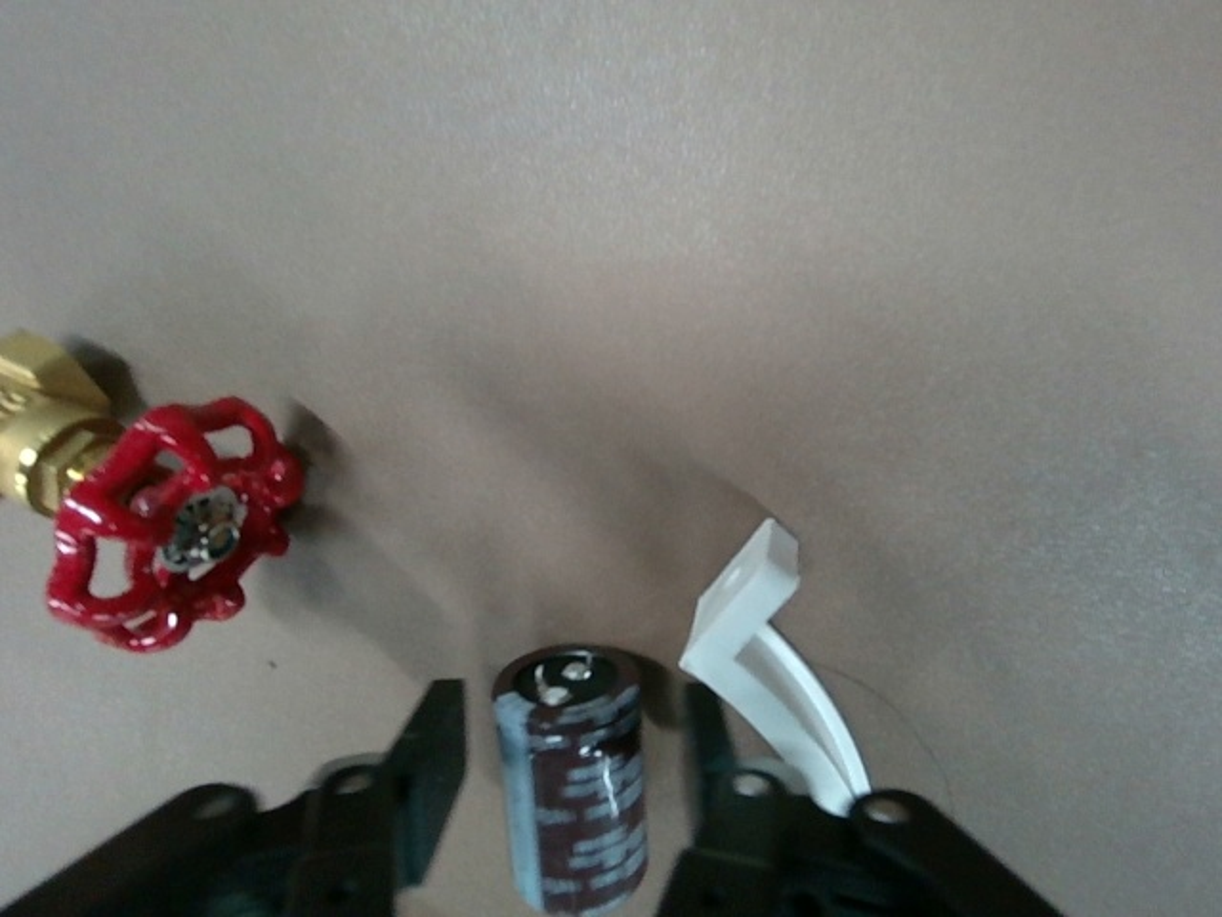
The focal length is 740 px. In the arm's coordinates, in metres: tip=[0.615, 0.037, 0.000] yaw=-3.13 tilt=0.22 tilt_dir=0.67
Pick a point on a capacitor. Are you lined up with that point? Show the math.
Capacitor: pixel (566, 702)
Where the gripper would land: (570, 746)
Error right in the image ≈ 0.004 m
Error up in the image ≈ 0.022 m
Image right, in the arm's axes = (cos(yaw), sin(yaw)) = (cos(-3.13), sin(-3.13)) = (-1.000, -0.012)
Image up, in the arm's axes = (-sin(yaw), cos(yaw)) = (0.012, -1.000)
Move = error right × image right + error up × image up = 0.004 × (-1.000, -0.012) + 0.022 × (0.012, -1.000) = (-0.004, -0.022) m
New position = tip + move = (0.615, 0.037) + (-0.004, -0.022) = (0.611, 0.015) m
Length of the move = √((-0.004)² + (-0.022)²) = 0.022 m
Lined up (within 0.02 m)? 0.022 ≥ 0.02, so no
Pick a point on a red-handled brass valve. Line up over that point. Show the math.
Red-handled brass valve: pixel (193, 514)
Where the gripper would land: (570, 746)
Error right in the image ≈ -0.062 m
Error up in the image ≈ 0.060 m
Image right, in the arm's axes = (cos(yaw), sin(yaw)) = (cos(-3.13), sin(-3.13)) = (-1.000, -0.012)
Image up, in the arm's axes = (-sin(yaw), cos(yaw)) = (0.012, -1.000)
Move = error right × image right + error up × image up = -0.062 × (-1.000, -0.012) + 0.060 × (0.012, -1.000) = (0.063, -0.059) m
New position = tip + move = (0.615, 0.037) + (0.063, -0.059) = (0.678, -0.022) m
Length of the move = √(0.063² + (-0.059)²) = 0.086 m
Lined up before the move (within 0.02 m)? 0.086 ≥ 0.02, so no
